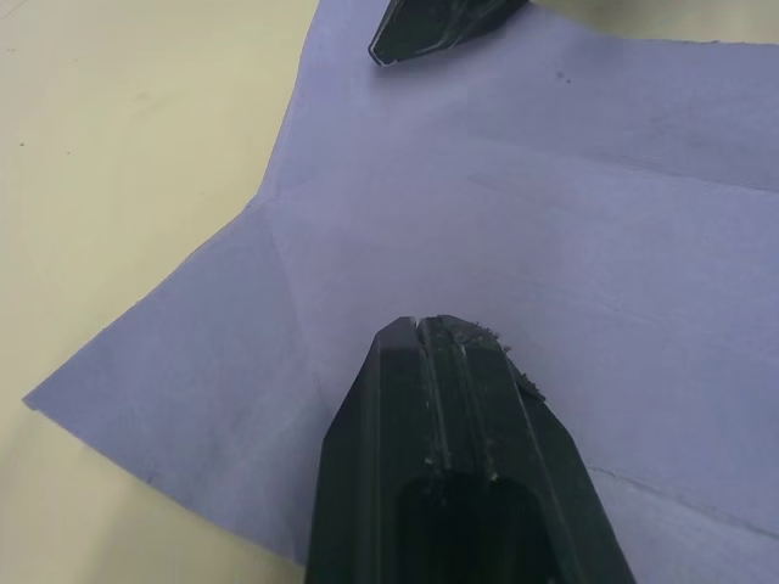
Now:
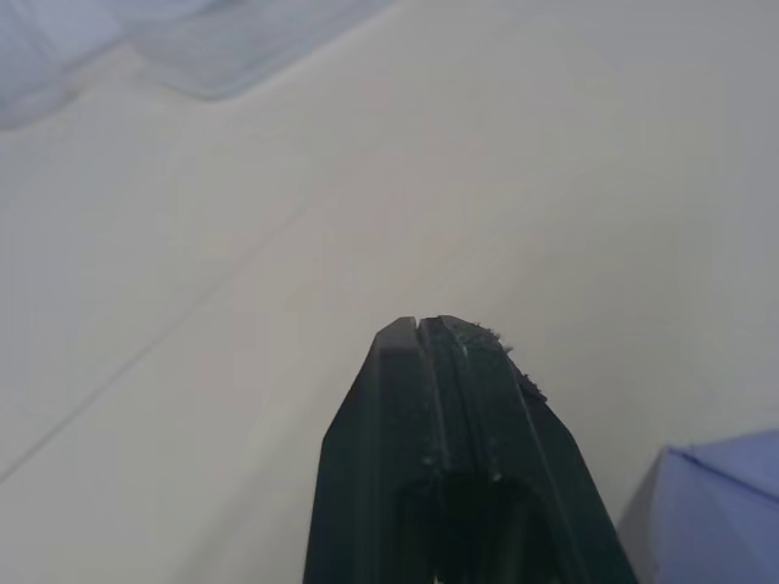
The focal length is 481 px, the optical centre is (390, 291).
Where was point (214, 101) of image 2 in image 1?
out of view
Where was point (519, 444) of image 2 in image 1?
on the gripper
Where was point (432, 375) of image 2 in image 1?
on the gripper
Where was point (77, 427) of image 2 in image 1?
out of view
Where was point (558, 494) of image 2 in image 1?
on the gripper
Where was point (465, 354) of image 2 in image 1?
on the gripper
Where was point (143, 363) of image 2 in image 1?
out of view
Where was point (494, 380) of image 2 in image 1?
on the gripper
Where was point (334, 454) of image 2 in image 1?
on the gripper
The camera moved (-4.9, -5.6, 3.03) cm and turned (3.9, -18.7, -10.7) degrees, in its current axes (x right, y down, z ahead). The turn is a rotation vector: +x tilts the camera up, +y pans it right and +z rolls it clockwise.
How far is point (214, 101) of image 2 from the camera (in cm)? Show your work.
Same point in image 1: out of view, so can't triangulate
Depth ≈ 36.5 cm
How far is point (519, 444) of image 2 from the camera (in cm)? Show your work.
Same point in image 1: it moves with the camera, so can't triangulate
Depth ≈ 5.9 cm
